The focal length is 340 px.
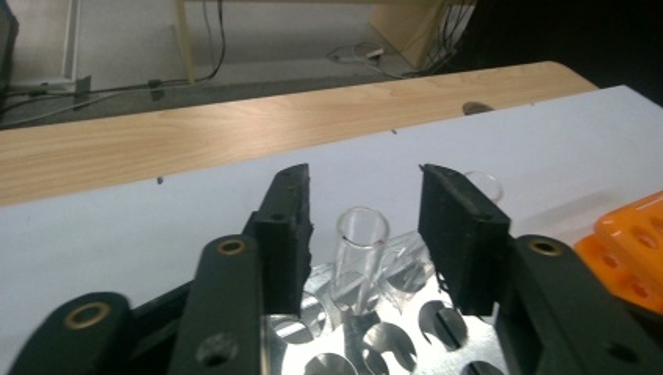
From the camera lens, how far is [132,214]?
21.5cm

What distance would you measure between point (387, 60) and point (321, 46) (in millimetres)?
367

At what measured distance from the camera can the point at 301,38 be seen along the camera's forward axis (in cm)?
188.2

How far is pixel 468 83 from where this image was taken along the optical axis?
44.3 cm

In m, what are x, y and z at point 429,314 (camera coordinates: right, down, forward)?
(0.058, 0.075, 0.200)

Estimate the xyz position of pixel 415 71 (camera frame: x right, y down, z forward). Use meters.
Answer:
(0.451, -0.627, 1.820)

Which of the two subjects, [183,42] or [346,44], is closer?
[183,42]

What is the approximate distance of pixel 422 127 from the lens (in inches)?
12.86

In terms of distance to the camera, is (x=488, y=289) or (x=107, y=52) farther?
(x=107, y=52)

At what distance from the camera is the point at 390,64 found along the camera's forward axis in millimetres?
1827

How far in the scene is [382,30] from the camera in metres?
2.01

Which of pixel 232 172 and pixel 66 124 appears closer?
pixel 232 172

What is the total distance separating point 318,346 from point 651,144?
0.43 m

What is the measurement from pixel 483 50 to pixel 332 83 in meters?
0.66

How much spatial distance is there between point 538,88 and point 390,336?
0.44 m

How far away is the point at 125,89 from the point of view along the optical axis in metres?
1.35

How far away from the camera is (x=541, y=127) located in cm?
36.5

